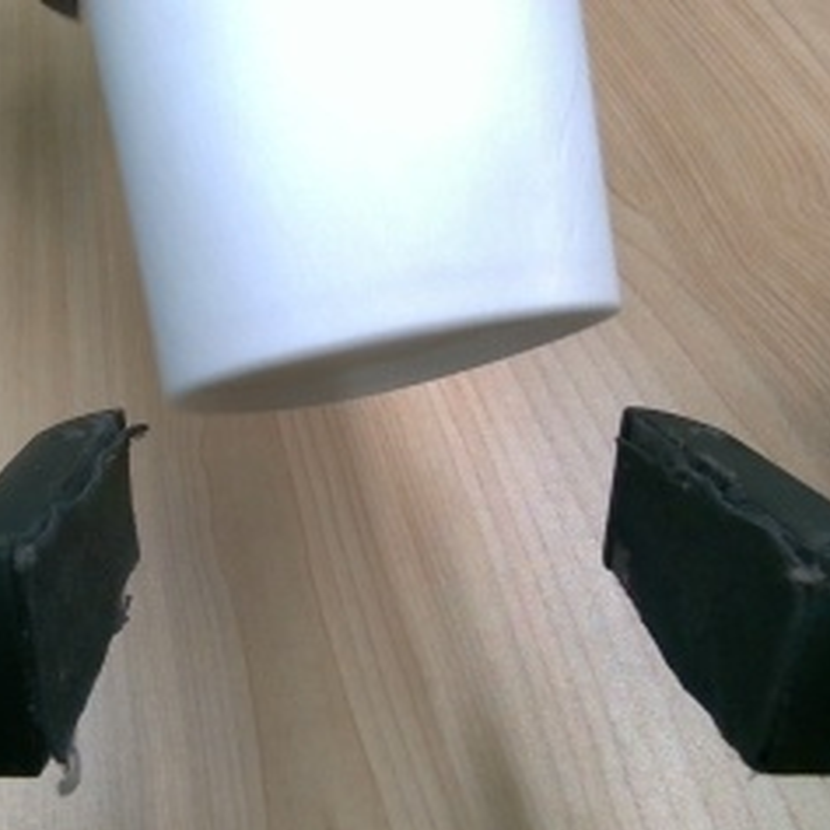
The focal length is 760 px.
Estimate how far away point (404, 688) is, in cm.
16.4
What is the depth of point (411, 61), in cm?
8.1
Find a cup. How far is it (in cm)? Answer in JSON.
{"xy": [358, 148], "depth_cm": 8.1}
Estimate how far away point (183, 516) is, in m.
0.197
